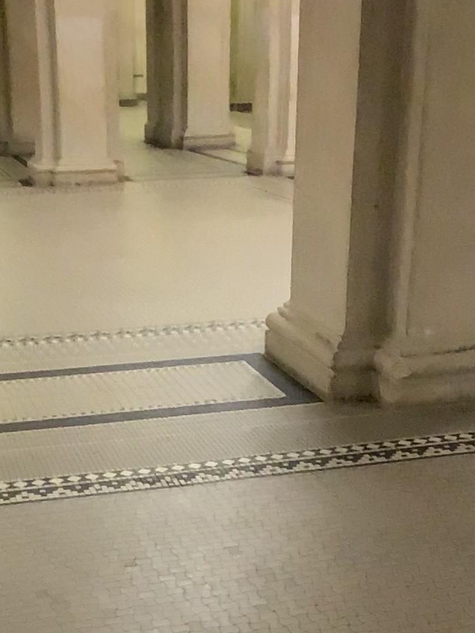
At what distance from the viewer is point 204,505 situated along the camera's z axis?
3374 millimetres

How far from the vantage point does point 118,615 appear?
2.66 metres

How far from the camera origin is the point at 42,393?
14.6 ft

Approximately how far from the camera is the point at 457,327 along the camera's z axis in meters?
4.48

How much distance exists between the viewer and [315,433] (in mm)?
4039

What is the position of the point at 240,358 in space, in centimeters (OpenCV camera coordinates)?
(1, 19, 496)

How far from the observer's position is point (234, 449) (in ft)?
12.7

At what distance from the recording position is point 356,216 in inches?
175

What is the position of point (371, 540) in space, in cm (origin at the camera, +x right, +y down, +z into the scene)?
(39, 65, 314)

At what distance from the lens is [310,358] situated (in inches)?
180

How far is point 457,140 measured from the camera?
4297mm
